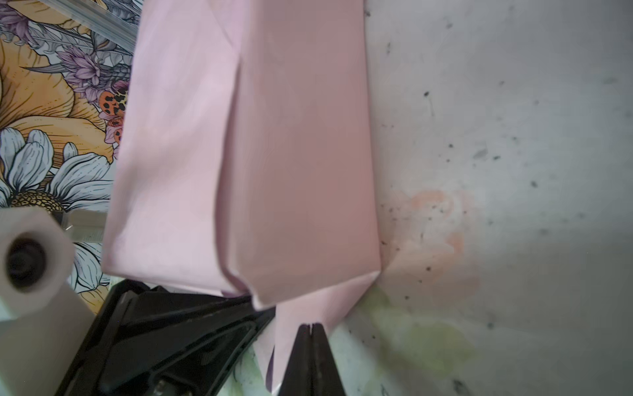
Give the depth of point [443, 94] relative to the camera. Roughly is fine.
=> Roughly 0.09 metres from the viewpoint.
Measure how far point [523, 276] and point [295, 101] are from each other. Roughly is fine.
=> 0.09 metres
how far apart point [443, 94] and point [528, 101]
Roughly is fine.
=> Somewhere around 0.03 metres.
